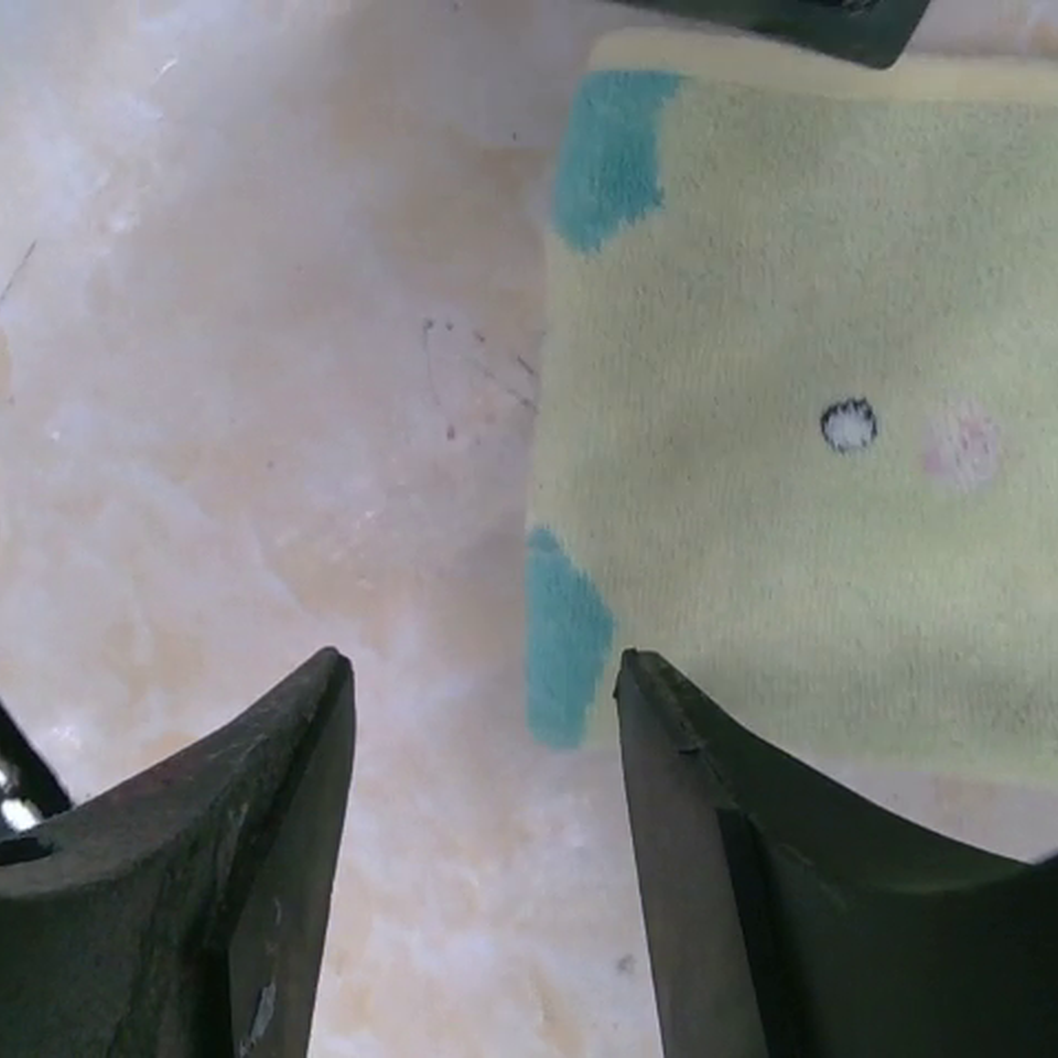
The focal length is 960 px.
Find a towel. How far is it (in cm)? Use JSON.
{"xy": [992, 428], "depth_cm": 16.5}
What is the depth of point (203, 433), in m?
0.193
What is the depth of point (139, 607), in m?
0.202
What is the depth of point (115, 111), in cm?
18.4
